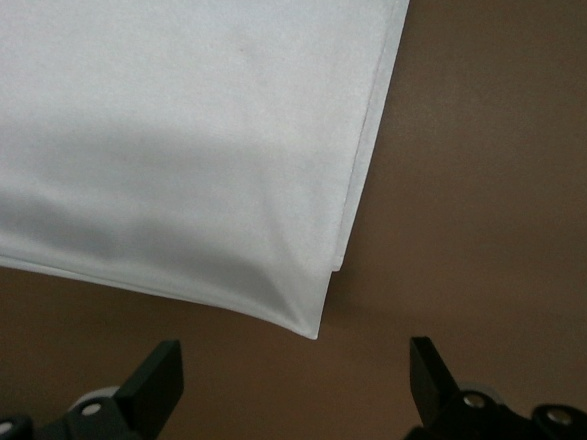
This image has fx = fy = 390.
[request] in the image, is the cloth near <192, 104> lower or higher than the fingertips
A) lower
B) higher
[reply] B) higher
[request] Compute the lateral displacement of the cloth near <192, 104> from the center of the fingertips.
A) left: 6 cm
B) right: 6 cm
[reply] A) left: 6 cm
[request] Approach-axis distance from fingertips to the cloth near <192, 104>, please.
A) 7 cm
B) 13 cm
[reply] A) 7 cm
